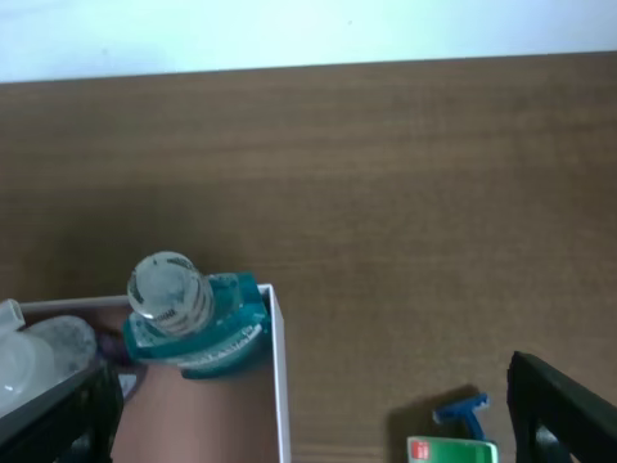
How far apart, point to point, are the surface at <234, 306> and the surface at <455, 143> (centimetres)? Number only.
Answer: 31.1
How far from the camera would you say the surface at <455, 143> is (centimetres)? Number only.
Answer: 42.5
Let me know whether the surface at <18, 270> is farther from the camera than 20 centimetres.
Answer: Yes.
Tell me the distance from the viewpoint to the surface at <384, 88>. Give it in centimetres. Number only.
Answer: 45.9
